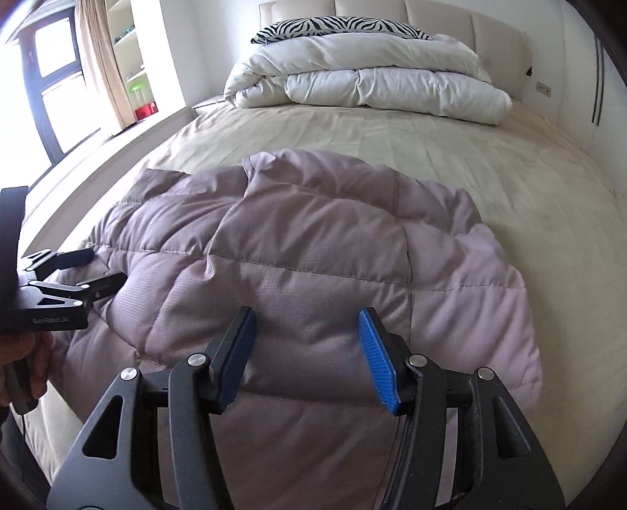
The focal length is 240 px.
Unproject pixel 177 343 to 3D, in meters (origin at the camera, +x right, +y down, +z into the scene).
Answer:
(-0.073, 0.051, 0.114)

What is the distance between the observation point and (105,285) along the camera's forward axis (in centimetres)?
14.0

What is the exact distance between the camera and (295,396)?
10.7 cm

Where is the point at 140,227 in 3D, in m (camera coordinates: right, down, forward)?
(-0.156, -0.023, 0.186)

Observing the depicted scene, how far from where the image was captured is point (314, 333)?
0.120 metres

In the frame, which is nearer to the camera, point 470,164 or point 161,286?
point 161,286

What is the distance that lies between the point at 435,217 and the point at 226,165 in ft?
1.212

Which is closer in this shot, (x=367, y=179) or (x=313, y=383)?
(x=313, y=383)

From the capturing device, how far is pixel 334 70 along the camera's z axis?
0.568m

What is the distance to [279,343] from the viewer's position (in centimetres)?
11.8

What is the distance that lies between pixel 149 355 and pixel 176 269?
5.9 centimetres

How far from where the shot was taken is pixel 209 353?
81mm

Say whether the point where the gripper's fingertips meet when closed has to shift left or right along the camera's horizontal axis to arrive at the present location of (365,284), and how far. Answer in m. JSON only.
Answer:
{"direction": "right", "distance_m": 0.032}

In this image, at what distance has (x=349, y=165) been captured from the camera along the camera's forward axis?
204mm

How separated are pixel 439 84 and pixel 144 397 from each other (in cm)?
78.1

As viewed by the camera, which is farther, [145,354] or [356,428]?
[145,354]

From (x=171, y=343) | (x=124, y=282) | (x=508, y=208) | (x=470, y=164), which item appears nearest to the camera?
(x=171, y=343)

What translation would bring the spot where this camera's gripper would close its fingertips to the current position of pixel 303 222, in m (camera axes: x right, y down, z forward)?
(-0.004, -0.055, 0.021)

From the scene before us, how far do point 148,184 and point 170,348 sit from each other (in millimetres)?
241

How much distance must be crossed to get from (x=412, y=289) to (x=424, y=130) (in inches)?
19.59

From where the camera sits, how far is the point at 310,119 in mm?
543

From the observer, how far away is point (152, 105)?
1.427 m

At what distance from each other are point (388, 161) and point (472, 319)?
31.7 cm

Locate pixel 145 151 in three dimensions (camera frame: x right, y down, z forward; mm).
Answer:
(-974, -606, 1121)

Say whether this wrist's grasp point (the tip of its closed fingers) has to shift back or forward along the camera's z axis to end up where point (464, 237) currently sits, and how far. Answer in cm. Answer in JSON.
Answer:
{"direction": "forward", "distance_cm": 4.3}

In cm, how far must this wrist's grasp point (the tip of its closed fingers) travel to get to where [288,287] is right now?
2.1

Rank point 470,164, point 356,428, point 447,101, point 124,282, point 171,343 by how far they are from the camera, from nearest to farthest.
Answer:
point 356,428, point 171,343, point 124,282, point 470,164, point 447,101
